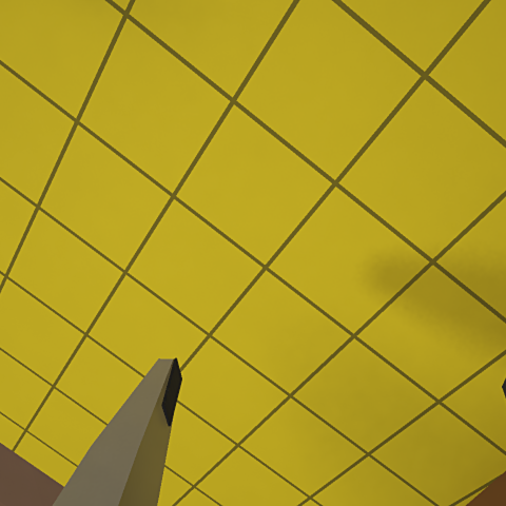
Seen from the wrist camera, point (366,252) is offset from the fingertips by 1.0 centimeters right.
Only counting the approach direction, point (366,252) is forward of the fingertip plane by 4.9 centimeters.
